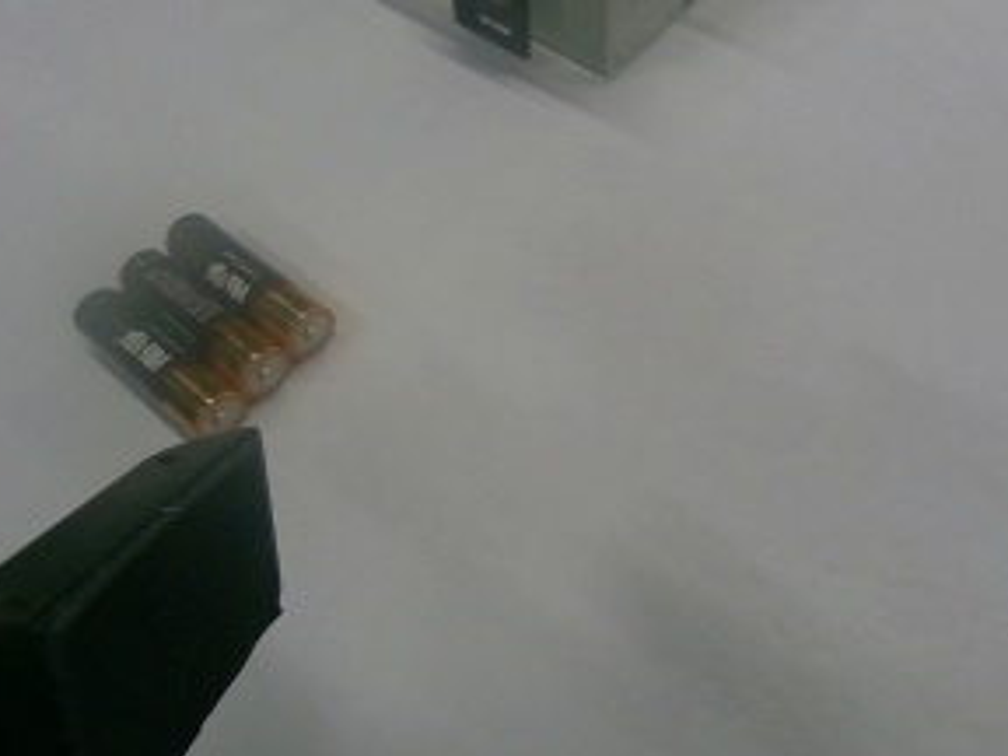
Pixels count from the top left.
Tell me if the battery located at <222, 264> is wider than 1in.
No
